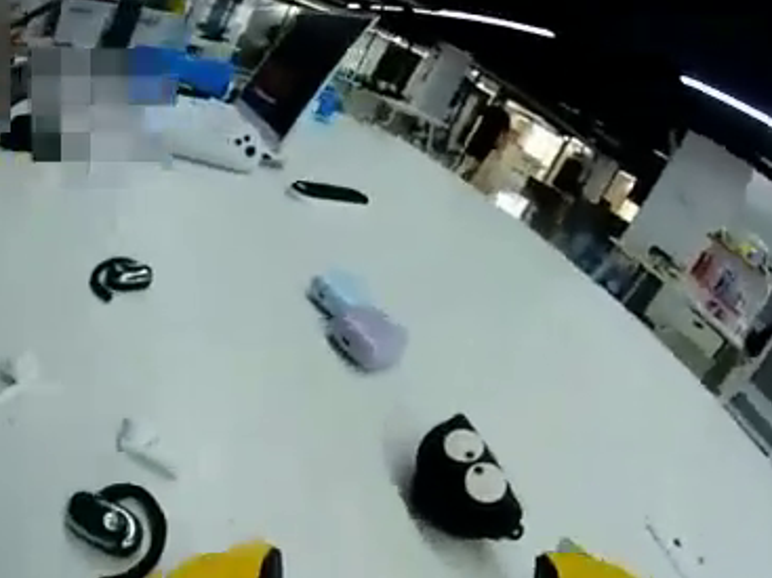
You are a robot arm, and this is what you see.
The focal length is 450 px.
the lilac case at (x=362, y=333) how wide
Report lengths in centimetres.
5 cm

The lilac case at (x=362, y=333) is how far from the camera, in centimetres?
30 cm

